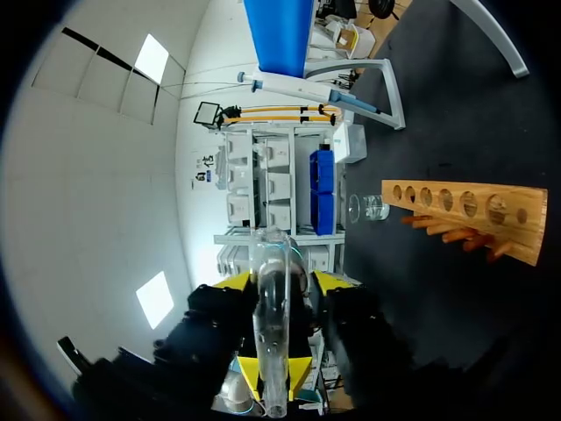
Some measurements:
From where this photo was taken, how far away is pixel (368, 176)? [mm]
482 mm.
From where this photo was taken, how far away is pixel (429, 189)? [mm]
148 mm.
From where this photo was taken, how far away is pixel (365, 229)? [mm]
520 mm.
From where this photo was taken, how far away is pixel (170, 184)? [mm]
2273 mm.
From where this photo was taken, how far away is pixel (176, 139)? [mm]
2319 mm.
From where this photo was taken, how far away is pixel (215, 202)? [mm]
2413 mm.
